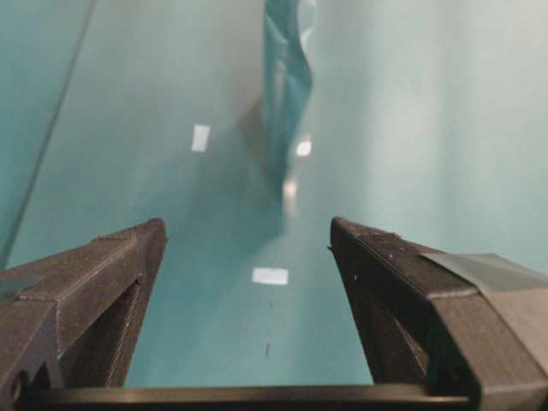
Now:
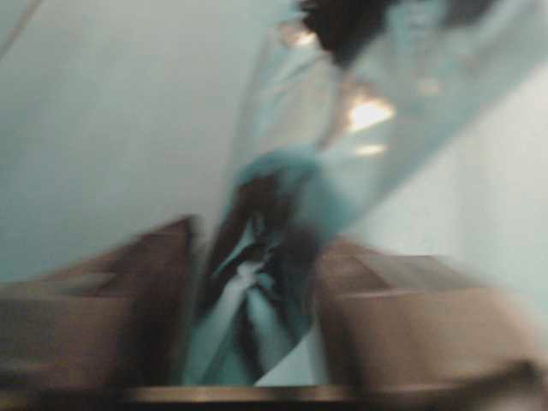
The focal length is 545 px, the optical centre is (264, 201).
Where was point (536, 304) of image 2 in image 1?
[480, 119]
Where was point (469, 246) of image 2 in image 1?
[434, 88]
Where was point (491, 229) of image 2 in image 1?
[450, 75]
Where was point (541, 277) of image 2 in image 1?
[485, 102]
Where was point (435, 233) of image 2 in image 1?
[410, 83]
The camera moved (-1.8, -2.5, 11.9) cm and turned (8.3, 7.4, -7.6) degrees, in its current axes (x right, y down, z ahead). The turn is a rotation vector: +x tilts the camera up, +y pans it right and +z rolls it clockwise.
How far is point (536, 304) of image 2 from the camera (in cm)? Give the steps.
Match in image 1: (480, 119)
Lens distortion: small
Corrected for the turn = (480, 119) rotated by (-8.3, -7.4, 7.6) degrees = (404, 223)
Disparity in x = 404 - 536 = -132 px
Pixels from centre = 404 - 264 = 140 px
Depth = (focal length × move right - pixels from centre × move ahead) / disparity = (545 × (-1.8) - 140 × 11.9) / (-132) = (-981 - 1666) / (-132) = -2647 / (-132) = 20.1 cm
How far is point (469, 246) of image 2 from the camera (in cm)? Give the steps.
Match in image 1: (434, 88)
Lens distortion: small
Corrected for the turn = (434, 88) rotated by (-8.3, -7.4, 7.6) degrees = (365, 188)
Disparity in x = 365 - 469 = -104 px
Pixels from centre = 365 - 264 = 101 px
Depth = (focal length × move right - pixels from centre × move ahead) / disparity = (545 × (-1.8) - 101 × 11.9) / (-104) = (-981 - 1201.9) / (-104) = -2182.9 / (-104) = 21.0 cm
